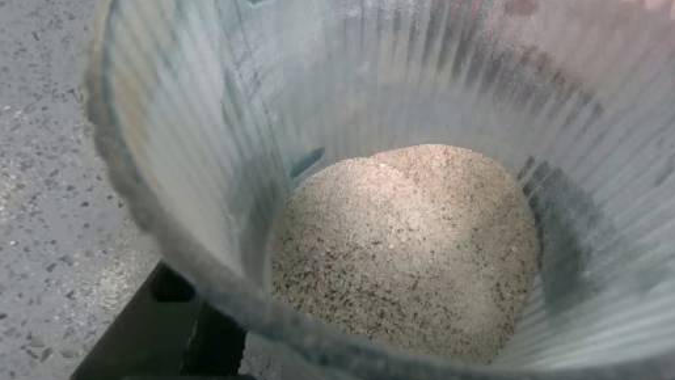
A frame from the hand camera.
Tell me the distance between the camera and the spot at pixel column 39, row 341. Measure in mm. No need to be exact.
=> 144 millimeters
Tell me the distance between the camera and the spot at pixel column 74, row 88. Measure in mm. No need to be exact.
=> 204 millimeters
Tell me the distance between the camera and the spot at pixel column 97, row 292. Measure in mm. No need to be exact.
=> 152 millimeters
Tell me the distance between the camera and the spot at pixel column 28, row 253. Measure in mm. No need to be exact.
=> 160 millimeters
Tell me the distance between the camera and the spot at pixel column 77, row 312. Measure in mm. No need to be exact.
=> 149 millimeters
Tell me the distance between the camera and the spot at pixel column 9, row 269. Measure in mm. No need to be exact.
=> 157 millimeters
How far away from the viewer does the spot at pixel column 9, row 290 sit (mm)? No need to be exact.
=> 153 millimeters
